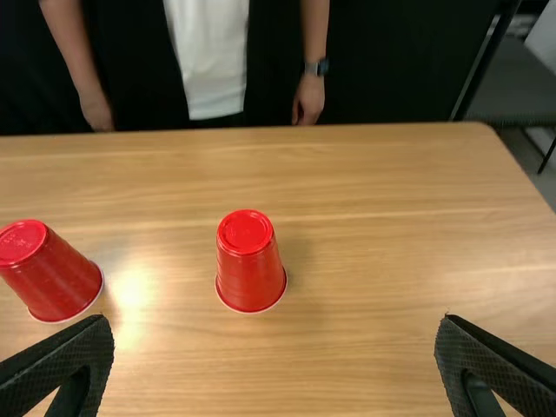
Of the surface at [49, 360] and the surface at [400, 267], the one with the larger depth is the surface at [400, 267].
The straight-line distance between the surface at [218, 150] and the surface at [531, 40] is 234.7 cm.
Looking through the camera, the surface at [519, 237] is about 50.1 cm away.
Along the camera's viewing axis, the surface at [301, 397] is 36.8 cm out.
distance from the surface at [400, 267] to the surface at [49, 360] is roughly 46.3 cm
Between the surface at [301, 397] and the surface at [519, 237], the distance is 40.0 cm.
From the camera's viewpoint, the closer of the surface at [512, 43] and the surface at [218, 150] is the surface at [218, 150].
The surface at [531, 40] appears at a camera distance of 201.5 cm.
